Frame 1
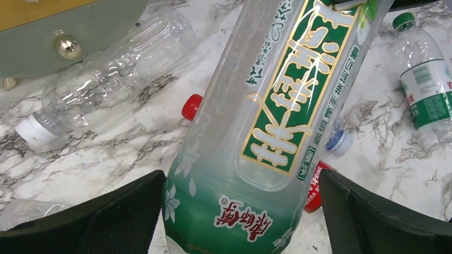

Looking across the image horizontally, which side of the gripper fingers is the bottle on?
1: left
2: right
2
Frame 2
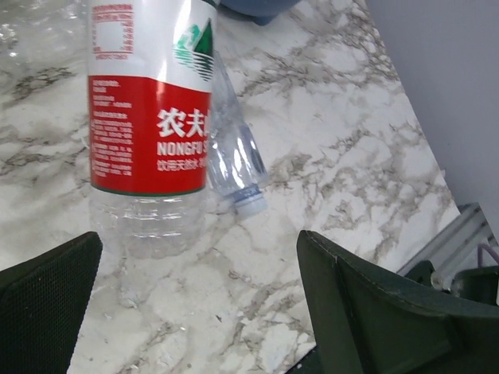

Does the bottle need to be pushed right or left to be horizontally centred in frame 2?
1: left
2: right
2
